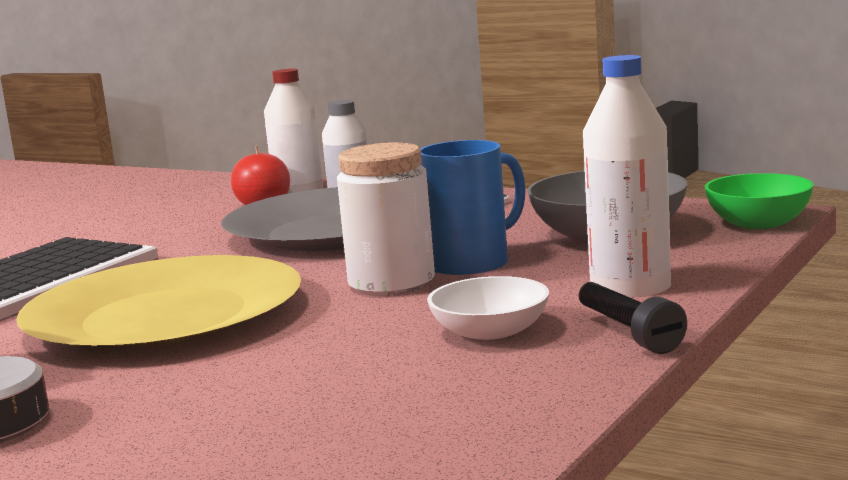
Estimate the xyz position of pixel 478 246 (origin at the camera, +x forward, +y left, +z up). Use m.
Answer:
(1.048, -0.048, -0.006)

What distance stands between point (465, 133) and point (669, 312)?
12.656ft

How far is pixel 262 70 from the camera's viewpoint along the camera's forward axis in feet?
13.26

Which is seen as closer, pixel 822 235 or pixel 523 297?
pixel 523 297

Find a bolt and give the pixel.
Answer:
(645, 318)

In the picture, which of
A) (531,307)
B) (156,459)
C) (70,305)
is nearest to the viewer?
(156,459)

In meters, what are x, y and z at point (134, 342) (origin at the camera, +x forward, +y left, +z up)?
(0.892, 0.217, -0.077)

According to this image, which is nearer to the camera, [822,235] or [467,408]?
[467,408]

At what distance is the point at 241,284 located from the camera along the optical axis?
1055mm

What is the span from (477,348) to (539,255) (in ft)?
0.78

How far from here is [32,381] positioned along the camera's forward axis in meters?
0.79

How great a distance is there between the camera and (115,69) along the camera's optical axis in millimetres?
3711

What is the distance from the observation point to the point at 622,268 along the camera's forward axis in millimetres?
952

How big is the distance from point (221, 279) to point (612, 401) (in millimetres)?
439

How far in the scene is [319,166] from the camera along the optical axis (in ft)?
4.65

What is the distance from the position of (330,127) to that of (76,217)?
1.058 ft

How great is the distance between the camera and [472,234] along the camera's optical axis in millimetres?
1044

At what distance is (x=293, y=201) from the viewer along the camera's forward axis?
131.0 cm
